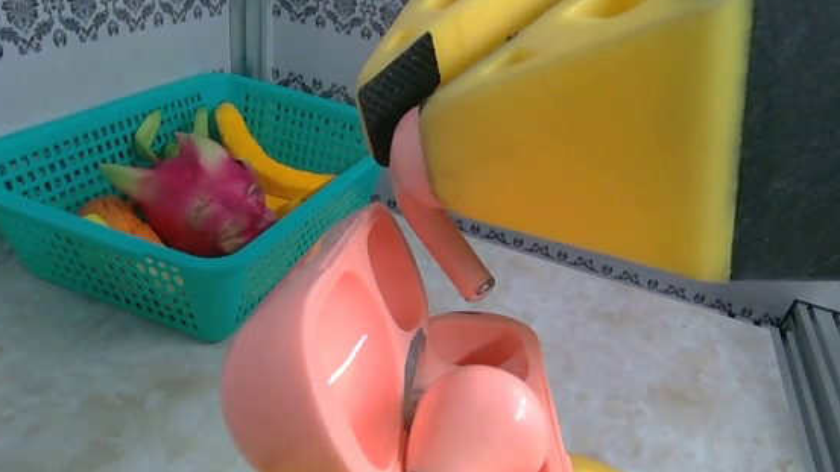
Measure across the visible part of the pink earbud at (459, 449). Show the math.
Physical size ~ 1.5 cm
Edges: (406, 449), (547, 449)
Size in pixels = 547 - 406 = 141 px
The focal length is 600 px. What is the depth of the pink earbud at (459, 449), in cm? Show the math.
Depth = focal length * physical size / size in pixels = 600 * 1.5 / 141 = 6.4 cm
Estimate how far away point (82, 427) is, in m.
0.399
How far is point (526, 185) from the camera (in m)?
0.076
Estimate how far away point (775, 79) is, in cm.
6.6
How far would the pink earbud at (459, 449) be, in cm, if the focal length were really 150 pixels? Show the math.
Depth = focal length * physical size / size in pixels = 150 * 1.5 / 141 = 1.6 cm
